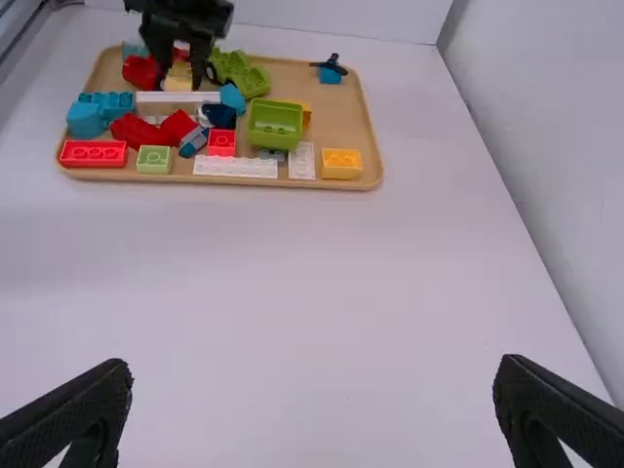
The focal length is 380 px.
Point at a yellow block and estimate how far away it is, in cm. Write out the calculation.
Position in the image: (341, 163)
Edges: (323, 163), (362, 163)
Apparent size = 362 - 323 = 39 px
Physical size ≈ 4.9 cm
Depth = focal length × physical size / apparent size = 380 × 4.9 / 39 = 47.7 cm
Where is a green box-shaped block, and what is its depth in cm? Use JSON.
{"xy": [154, 160], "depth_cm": 41.7}
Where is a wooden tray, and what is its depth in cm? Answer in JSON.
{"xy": [341, 121], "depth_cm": 54.4}
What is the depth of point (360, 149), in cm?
51.4
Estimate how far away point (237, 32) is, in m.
0.652
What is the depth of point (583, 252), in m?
0.428
